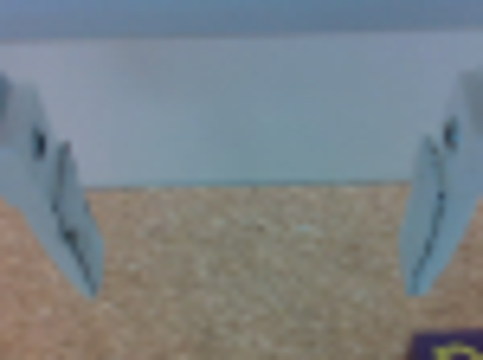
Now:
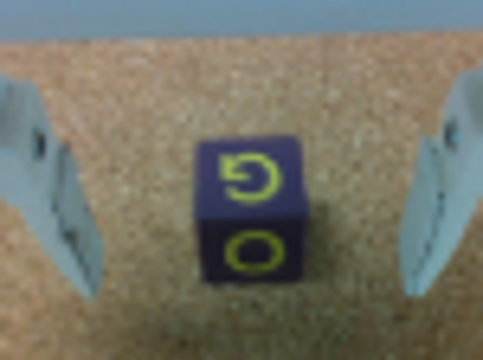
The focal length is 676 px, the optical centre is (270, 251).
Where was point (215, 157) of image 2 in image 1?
[429, 348]
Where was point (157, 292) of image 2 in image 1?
out of view
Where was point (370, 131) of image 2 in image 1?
out of view
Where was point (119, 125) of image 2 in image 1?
[308, 302]
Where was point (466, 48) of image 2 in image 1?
out of view
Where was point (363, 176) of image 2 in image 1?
out of view
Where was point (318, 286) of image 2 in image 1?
out of view
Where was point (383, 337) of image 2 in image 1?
out of view
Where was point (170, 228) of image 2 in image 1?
out of view
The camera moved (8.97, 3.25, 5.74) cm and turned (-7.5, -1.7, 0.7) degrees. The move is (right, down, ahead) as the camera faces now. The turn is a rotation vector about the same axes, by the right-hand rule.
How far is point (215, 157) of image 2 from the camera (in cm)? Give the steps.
In image 1: (429, 348)
Lens distortion: small
Without the rotation = (429, 348) rotated by (7.5, 1.7, -0.7) degrees = (449, 257)
Parallax in x = 449 − 215 = 234 px
Pixels from centre = 449 − 270 = 179 px
Depth = (focal length × move right − pixels from centre × move ahead) / parallax = (676 × 8.97 − 179 × 5.74) / 234 = (6063.72 − 1027.46) / 234 = 5036.26 / 234 = 21.5 cm
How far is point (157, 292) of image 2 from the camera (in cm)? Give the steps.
In image 1: out of view, so can't triangulate
Estimated depth ≈ 22.6 cm
